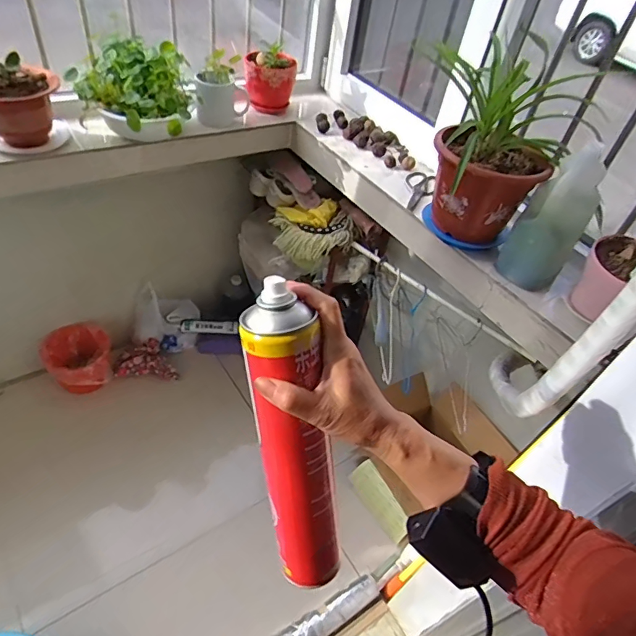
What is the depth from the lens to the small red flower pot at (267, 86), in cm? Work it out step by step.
Opposite edges: (282, 52), (281, 112)
Actual span across the line of sight ≈ 17.2 cm
Span in the image = √((282 - 281)² + (112 - 52)²) = 60 px
Focal length ≈ 470 px
Depth = focal length × actual span / span in the image = 470 × 17.2 / 60 = 134.7 cm
